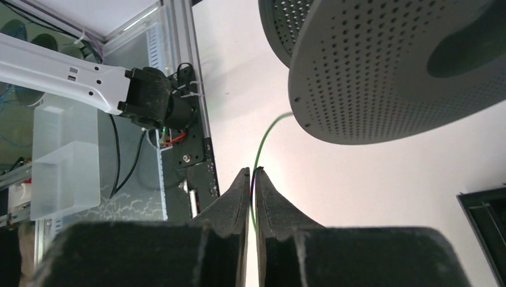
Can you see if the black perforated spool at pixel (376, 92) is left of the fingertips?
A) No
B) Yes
A)
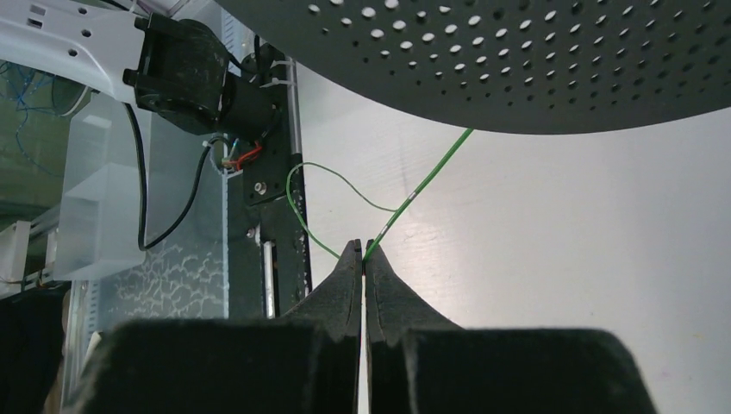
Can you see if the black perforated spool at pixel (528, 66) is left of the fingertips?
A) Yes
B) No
B)
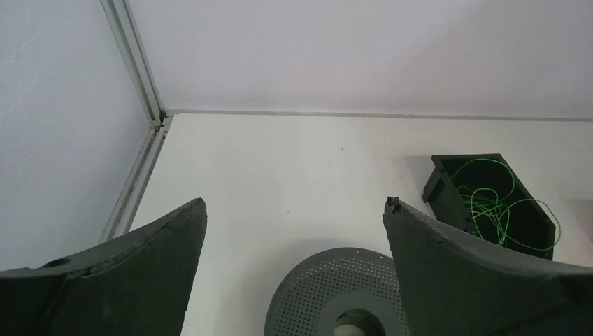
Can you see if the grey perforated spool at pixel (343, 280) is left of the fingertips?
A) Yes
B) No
B)
